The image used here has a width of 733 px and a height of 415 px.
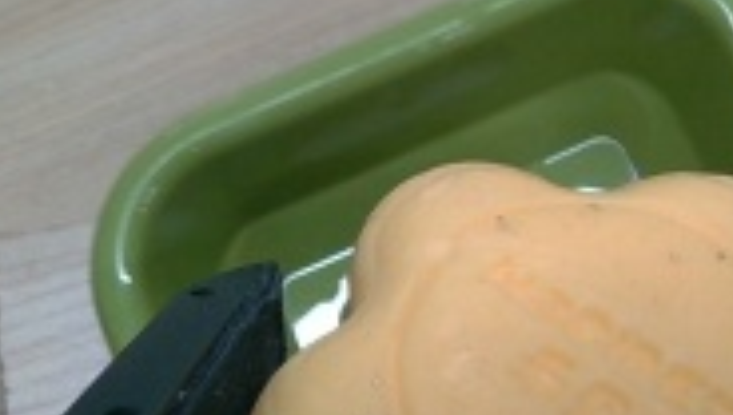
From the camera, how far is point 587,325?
0.236 ft

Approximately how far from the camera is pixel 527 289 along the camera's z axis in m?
0.074

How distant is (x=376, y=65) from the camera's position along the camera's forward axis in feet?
0.357

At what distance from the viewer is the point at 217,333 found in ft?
0.281

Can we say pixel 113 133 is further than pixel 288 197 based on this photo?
Yes

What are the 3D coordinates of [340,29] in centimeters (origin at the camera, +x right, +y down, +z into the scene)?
(-0.4, -3.0, 15.5)

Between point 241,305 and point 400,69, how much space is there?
0.037 meters

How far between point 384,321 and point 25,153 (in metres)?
0.102

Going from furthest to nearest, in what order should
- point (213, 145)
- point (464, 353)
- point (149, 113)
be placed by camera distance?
point (149, 113), point (213, 145), point (464, 353)

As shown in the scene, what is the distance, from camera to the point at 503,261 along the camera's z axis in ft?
0.250

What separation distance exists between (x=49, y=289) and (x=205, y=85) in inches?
1.68

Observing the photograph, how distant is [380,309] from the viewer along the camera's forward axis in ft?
0.257

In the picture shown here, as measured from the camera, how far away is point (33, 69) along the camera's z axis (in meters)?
0.162

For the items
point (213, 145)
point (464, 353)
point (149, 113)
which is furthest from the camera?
point (149, 113)

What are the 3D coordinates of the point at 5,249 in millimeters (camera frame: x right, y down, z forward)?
(-60, 8, 154)

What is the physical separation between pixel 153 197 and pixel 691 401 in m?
0.069

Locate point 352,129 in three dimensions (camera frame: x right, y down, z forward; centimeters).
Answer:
(-0.1, -1.0, 11.6)

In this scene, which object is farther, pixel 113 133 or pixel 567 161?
pixel 113 133

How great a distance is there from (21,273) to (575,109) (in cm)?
9.5

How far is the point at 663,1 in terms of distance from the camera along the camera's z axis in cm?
10.7

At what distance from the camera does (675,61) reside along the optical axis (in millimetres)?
111

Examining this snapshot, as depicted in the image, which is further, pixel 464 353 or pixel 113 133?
pixel 113 133

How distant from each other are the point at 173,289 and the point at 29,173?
0.232 feet
